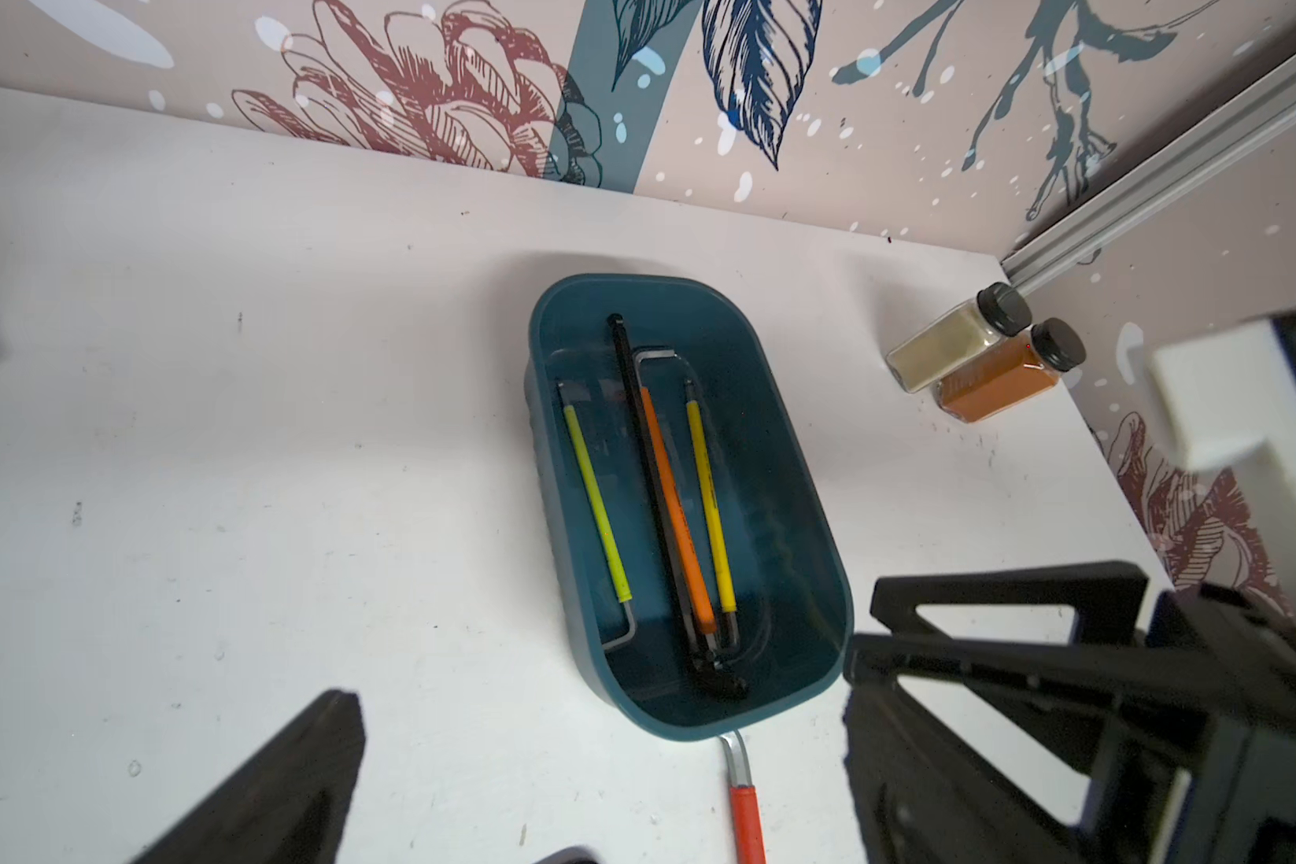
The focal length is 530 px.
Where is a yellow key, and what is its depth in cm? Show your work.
Position in the image: (709, 504)
Edge pixels: (692, 398), (730, 615)
Span in the image = √((730 - 692)² + (615 - 398)²) = 220 px
True span ≈ 14.3 cm
Distance from the camera = focal length × true span / span in the image = 530 × 14.3 / 220 = 34.5 cm
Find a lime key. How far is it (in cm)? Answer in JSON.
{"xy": [595, 504], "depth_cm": 33.7}
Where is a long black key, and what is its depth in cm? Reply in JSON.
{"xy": [648, 454], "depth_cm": 34.3}
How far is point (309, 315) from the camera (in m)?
0.33
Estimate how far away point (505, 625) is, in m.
0.29
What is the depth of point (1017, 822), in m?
0.06
